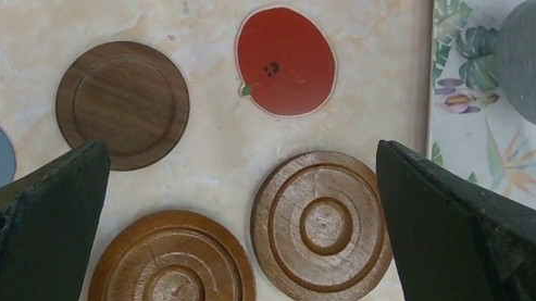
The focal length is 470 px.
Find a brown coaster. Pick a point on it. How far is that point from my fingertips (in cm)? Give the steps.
Where the fingertips would meet: at (240, 148), depth ~ 14.9 cm
Brown coaster: at (122, 92), depth ~ 32.5 cm
Ahead = object depth - fingertip depth = 32.5 - 14.9 = 17.6 cm
Right of the fingertips ~ -8.2 cm
Down from the fingertips ~ -1.5 cm
Distance = sqrt(ahead**2 + right**2 + down**2) = sqrt(17.6**2 + (-8.2)**2 + (-1.5)**2) = 19.5 cm
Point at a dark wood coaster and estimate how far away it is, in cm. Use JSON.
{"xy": [320, 239], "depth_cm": 33.6}
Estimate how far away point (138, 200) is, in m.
0.320
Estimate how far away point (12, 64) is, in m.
0.317
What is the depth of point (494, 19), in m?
0.406
